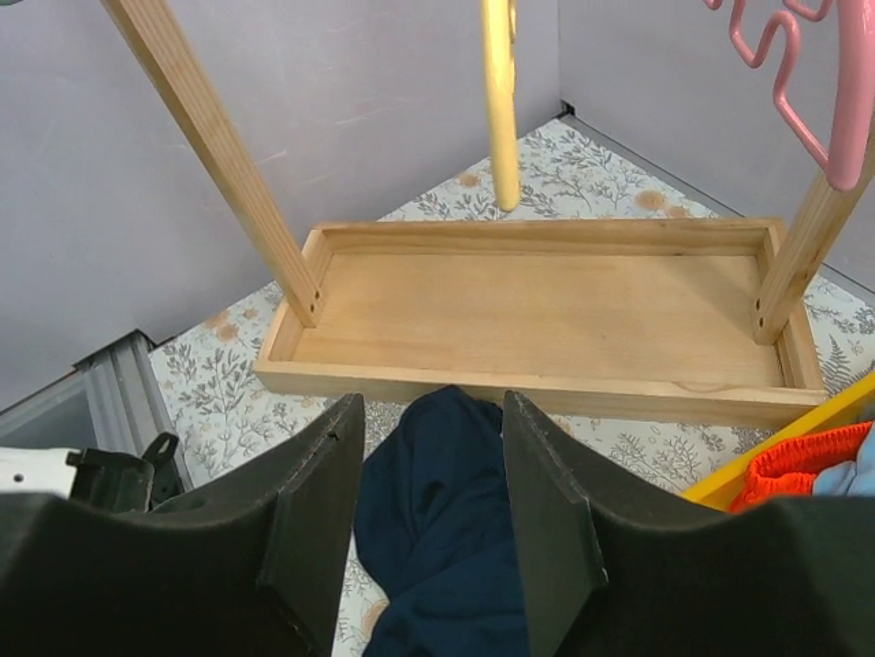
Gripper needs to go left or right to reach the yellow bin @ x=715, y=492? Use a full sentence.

Compared with the jaws, the yellow bin @ x=715, y=492 is off to the right.

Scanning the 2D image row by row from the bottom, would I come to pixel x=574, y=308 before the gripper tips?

No.

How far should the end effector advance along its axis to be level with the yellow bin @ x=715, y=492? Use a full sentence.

The gripper's remaining advance to be level with the yellow bin @ x=715, y=492 is 10.0 cm.

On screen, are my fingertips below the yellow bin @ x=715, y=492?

No.

